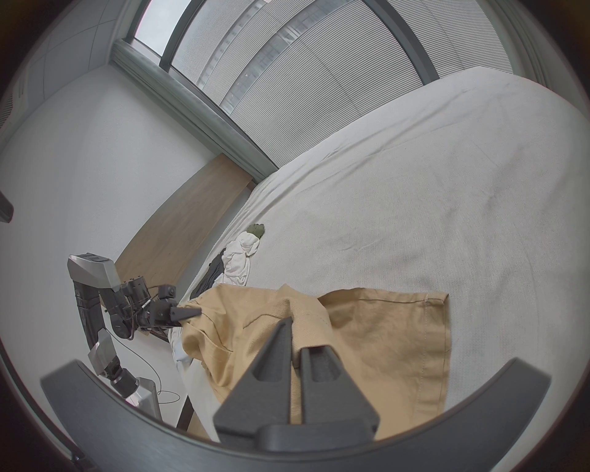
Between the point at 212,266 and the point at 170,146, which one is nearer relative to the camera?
the point at 212,266

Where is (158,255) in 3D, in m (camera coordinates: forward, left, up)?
(0.810, 0.854, -0.117)

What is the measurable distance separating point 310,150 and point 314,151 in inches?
4.58

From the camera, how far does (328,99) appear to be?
0.899 metres

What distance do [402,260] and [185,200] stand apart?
1.289m

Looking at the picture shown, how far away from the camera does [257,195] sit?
3.636ft

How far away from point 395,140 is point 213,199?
1.229 m

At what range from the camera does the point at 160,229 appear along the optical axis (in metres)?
0.851

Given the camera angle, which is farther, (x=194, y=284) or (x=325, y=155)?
(x=194, y=284)

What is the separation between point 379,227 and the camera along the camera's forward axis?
244 millimetres

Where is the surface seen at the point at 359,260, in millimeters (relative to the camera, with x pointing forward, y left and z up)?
(236, -101, -37)

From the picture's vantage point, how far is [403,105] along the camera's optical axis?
19.45 inches

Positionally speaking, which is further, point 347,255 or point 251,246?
point 251,246

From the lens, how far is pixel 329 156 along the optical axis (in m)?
0.643

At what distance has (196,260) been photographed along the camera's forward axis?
101.3cm

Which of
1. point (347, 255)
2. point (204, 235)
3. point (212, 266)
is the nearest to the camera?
point (347, 255)

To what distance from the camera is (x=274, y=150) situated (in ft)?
4.359

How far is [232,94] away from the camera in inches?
40.05

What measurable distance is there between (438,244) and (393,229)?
0.243 ft

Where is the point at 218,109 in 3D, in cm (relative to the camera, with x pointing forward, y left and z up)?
(111.5, 68.7, 114.4)

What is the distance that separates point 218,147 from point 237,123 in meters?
0.272

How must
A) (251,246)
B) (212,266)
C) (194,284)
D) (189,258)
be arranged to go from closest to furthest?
(251,246)
(212,266)
(194,284)
(189,258)

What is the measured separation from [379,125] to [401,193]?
46.1 cm
